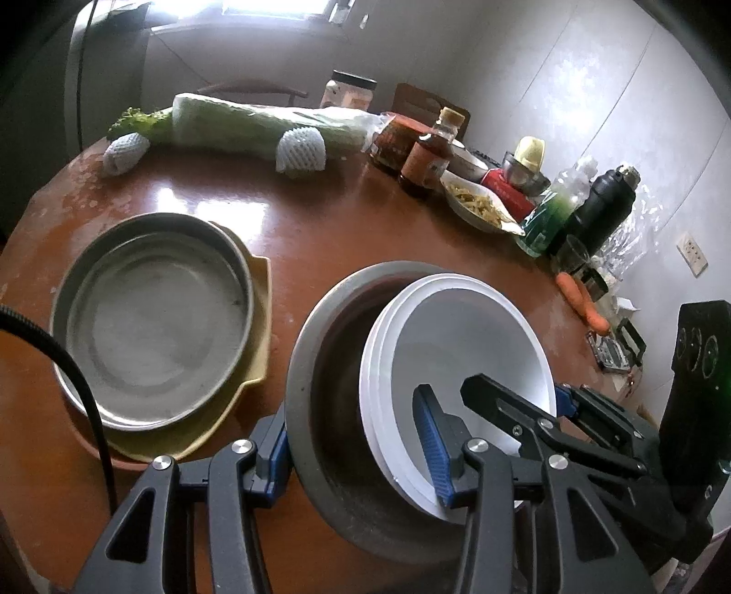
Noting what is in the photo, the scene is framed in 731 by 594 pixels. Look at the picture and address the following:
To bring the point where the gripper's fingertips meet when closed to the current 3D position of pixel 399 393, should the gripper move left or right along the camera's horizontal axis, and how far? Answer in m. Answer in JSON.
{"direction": "right", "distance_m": 0.019}

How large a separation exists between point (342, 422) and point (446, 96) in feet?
5.561

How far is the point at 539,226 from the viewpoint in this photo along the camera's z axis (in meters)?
0.411

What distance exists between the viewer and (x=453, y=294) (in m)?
0.127

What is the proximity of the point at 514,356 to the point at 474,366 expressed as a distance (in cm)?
2.5

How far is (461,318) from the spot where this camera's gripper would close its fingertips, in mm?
63

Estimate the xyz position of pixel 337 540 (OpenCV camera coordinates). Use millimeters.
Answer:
(-15, 132, 128)

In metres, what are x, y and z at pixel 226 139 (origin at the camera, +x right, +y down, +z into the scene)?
(-0.182, -0.239, 0.285)

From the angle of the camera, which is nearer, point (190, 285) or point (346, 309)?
point (346, 309)

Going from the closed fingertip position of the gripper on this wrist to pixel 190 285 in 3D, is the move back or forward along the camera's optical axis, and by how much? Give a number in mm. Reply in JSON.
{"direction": "forward", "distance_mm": 23}

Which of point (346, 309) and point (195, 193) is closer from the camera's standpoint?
point (346, 309)

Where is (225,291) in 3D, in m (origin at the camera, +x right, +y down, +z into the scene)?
(-0.084, -0.017, 0.157)

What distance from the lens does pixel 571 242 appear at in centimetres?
42.8

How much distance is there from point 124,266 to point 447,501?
0.711 ft

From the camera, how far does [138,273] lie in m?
0.141

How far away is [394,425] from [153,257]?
7.14 inches

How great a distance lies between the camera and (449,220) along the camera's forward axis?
401 millimetres

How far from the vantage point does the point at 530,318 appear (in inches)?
12.95

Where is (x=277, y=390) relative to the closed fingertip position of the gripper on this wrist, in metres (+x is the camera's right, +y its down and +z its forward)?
(-0.055, 0.012, 0.040)

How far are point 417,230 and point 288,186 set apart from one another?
6.82 inches

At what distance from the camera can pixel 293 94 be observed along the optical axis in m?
0.911

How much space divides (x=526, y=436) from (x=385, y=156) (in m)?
0.449

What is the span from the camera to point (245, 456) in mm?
72

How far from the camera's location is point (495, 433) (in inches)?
5.38

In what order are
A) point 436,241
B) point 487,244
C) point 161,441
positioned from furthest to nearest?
point 487,244, point 436,241, point 161,441

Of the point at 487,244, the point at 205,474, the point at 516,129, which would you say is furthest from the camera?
the point at 516,129

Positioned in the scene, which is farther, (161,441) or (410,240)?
(410,240)
